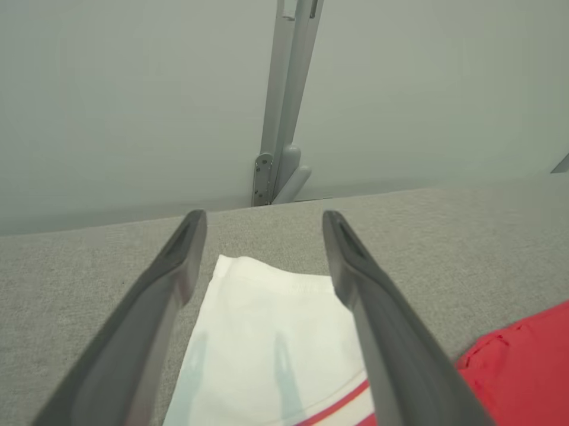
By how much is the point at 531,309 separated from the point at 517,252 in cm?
7.0

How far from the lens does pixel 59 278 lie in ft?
0.620

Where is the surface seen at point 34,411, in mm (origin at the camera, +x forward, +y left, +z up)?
(133, 128, -103)

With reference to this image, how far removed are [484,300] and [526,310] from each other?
3.5cm

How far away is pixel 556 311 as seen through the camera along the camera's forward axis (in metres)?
0.242

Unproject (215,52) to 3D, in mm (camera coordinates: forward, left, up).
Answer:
(390, 96, 227)

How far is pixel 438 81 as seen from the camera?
55.8cm

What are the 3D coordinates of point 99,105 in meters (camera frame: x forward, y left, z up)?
(0.389, 0.269, 0.158)

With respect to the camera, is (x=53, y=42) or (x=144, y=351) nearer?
(x=144, y=351)

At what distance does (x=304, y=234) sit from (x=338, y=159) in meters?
0.402

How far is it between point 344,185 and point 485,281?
1.511 ft

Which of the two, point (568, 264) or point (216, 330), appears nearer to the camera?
point (216, 330)

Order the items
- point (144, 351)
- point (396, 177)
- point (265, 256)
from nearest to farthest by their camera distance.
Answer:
point (144, 351), point (265, 256), point (396, 177)

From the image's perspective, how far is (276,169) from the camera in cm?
58.8

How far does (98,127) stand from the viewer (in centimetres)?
41.0

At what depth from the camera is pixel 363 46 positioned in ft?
1.521

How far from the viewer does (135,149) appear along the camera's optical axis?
457 millimetres

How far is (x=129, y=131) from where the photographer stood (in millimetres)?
431

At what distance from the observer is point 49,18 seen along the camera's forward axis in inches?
11.79

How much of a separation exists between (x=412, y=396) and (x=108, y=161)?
0.527m

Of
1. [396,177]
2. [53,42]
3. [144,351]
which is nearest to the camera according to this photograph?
[144,351]

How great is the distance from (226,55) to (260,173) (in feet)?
0.757

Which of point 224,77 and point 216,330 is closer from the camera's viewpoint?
point 216,330
